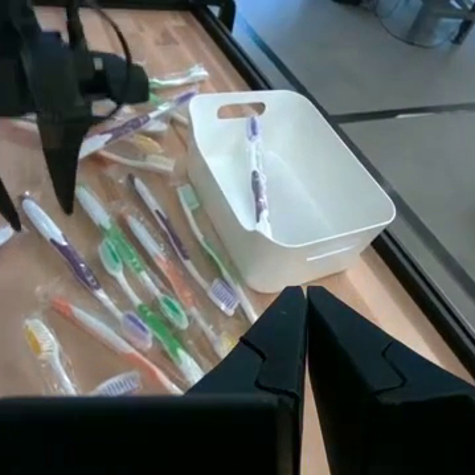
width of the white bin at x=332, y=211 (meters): 0.152
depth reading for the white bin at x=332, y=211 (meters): 0.447
